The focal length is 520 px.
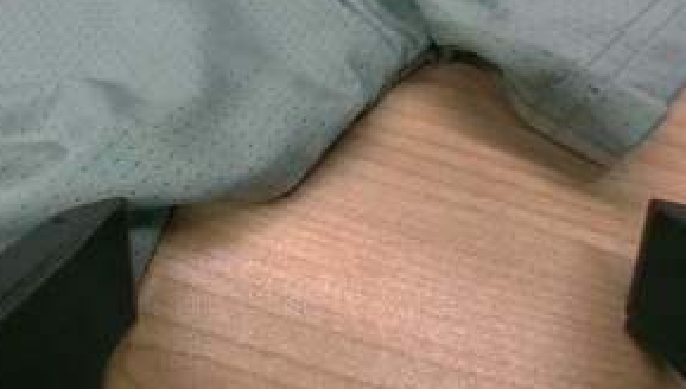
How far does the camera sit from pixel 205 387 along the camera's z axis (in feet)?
0.30

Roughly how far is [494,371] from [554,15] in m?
0.09

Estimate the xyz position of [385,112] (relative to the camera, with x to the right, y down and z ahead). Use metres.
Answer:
(0.010, -0.019, 0.118)

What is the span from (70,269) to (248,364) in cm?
3.9

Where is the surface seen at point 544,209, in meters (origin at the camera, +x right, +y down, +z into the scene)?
(0.042, 0.003, 0.108)

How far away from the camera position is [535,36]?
100 millimetres

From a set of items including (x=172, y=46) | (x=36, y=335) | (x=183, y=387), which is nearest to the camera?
(x=36, y=335)

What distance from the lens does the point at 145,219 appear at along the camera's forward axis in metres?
0.10

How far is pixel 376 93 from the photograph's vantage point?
114mm

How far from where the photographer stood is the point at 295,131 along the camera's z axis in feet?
0.34

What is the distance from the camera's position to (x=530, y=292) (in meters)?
0.10

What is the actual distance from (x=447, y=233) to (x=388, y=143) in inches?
0.94

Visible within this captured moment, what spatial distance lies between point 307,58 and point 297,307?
0.06m

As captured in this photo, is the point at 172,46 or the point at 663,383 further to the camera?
the point at 172,46

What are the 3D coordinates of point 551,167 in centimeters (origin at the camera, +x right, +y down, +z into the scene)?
(4.5, -0.6, 11.2)

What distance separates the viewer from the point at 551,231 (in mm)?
106

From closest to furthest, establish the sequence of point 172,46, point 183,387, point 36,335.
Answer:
point 36,335 → point 183,387 → point 172,46

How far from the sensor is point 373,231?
10.6 cm

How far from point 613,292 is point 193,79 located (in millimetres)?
95

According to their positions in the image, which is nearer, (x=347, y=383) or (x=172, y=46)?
(x=347, y=383)

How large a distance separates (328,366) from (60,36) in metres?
0.10

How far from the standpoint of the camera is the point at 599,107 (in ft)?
0.32

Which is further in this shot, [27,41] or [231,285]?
[27,41]
